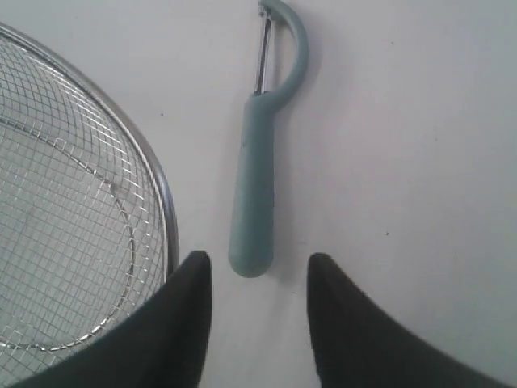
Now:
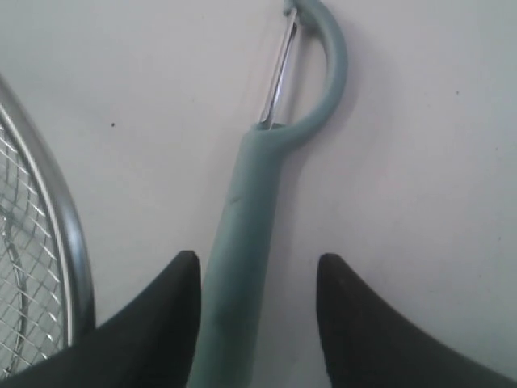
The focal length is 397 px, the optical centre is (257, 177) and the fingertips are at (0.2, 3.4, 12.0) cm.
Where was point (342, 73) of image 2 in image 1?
[305, 48]
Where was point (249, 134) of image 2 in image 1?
[248, 101]
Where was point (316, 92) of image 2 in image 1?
[290, 64]
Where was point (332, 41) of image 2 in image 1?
[294, 27]
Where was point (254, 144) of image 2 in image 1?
[252, 106]
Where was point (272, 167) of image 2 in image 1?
[266, 119]
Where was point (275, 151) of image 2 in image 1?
[267, 107]
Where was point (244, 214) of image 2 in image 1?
[253, 153]
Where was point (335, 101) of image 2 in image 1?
[303, 68]
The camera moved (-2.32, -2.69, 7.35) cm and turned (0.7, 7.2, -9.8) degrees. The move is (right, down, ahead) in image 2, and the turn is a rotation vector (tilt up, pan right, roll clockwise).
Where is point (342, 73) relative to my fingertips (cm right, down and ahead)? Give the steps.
Same point in image 1: (305, 48)
Lens distortion: small
Corrected for the turn = (305, 48) rotated by (-0.7, -7.2, 9.8) degrees = (276, 60)
Shift in x = 276 - 342 = -66 px
Pixels from centre = 276 - 257 = 19 px
Depth = (focal length × move right - pixels from centre × move ahead) / shift = (397 × (-2.32) - 19 × 7.35) / (-66) = (-921.04 - 139.65) / (-66) = -1060.69 / (-66) = 16.1 cm
Right of the camera = (x - centre x) × depth / focal length = (342 - 257) × 16.1 / 397 = 3.4 cm
Down from the camera = (y - centre y) × depth / focal length = (73 - 177) × 16.1 / 397 = -4.2 cm
From the fingertips = (right, down, depth) - fingertips = (3.4, -4.2, 16.1) - (0.2, 3.4, 12.0) = (3.2, -7.6, 4.1) cm
Between the fingers? no
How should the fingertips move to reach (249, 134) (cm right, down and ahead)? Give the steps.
Same point in image 1: (248, 101)
Lens distortion: small
Corrected for the turn = (248, 101) rotated by (-0.7, -7.2, 9.8) degrees = (211, 101)
Shift in x = 211 - 249 = -38 px
Pixels from centre = 211 - 257 = -46 px
Depth = (focal length × move right - pixels from centre × move ahead) / shift = (397 × (-2.32) - (-46) × 7.35) / (-38) = (-921.04 - (-338.1)) / (-38) = -582.94 / (-38) = 15.3 cm
Right of the camera = (x - centre x) × depth / focal length = (249 - 257) × 15.3 / 397 = -0.3 cm
Down from the camera = (y - centre y) × depth / focal length = (134 - 177) × 15.3 / 397 = -1.7 cm
From the fingertips = (right, down, depth) - fingertips = (-0.3, -1.7, 15.3) - (0.2, 3.4, 12.0) = (-0.5, -5.1, 3.3) cm
Between the fingers? no
